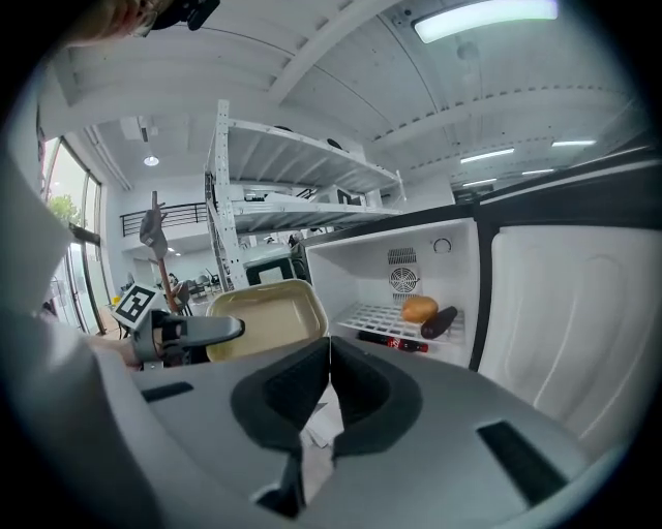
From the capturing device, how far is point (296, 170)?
1123 mm

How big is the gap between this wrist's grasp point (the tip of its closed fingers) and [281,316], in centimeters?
12.3

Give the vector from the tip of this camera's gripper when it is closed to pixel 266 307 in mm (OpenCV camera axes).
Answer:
(-88, 14, 106)

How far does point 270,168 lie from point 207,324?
1.176m

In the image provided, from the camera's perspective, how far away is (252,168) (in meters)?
0.931

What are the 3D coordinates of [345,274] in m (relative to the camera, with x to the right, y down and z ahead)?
(0.050, 0.044, 0.531)

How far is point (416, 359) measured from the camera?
7.0cm

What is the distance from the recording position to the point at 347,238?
324mm

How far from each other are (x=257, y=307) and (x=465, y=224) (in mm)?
334

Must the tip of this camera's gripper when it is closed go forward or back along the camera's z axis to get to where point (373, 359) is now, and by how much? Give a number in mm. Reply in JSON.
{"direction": "back", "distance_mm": 32}

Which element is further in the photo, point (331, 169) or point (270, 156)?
point (331, 169)

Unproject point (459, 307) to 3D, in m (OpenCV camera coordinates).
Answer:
(0.344, 0.123, 0.339)

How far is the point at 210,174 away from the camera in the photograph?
33.45 inches

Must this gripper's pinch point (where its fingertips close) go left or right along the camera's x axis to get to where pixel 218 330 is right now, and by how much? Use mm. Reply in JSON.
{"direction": "left", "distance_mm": 126}

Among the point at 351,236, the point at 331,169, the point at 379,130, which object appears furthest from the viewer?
the point at 379,130

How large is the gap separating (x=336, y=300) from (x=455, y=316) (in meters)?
0.339

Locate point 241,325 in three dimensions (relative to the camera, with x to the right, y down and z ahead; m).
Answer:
(-0.112, 0.081, 0.171)

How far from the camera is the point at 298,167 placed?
3.535ft

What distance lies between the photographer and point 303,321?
0.209 metres

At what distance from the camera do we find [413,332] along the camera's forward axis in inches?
12.71

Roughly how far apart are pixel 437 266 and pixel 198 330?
517 mm

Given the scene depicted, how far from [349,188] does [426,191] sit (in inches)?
143.84

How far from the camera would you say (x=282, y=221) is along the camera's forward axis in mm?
1060

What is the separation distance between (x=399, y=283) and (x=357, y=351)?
43.0 centimetres

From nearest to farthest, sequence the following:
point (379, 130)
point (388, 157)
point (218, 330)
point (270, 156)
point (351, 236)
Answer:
point (218, 330) < point (351, 236) < point (270, 156) < point (379, 130) < point (388, 157)

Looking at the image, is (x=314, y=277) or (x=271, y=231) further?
(x=271, y=231)

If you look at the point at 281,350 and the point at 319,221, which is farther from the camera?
the point at 319,221
